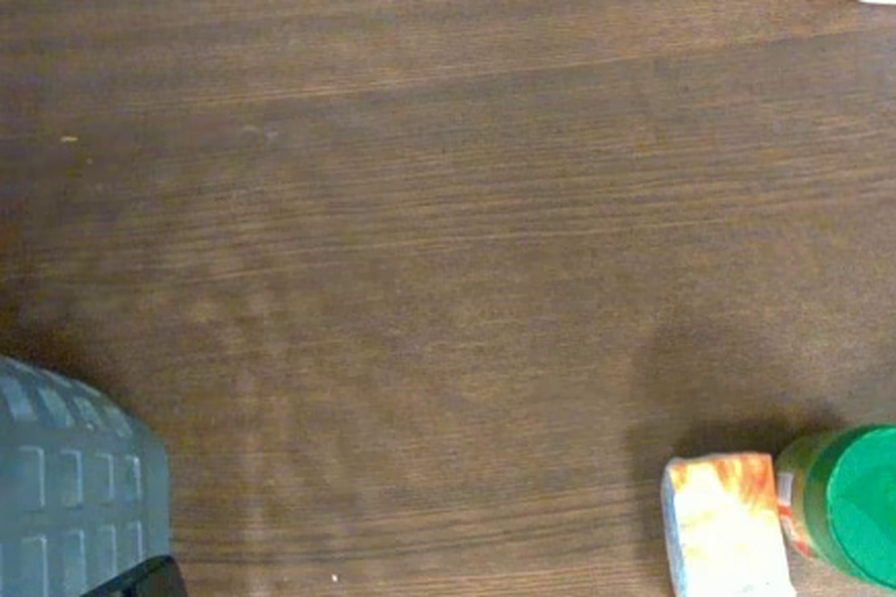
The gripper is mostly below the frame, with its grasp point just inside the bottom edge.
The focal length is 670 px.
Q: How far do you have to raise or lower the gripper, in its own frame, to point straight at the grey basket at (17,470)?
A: 71 mm down
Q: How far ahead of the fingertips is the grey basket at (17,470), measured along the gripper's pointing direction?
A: 126 mm
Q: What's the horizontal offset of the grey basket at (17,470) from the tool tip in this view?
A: 185 mm to the left
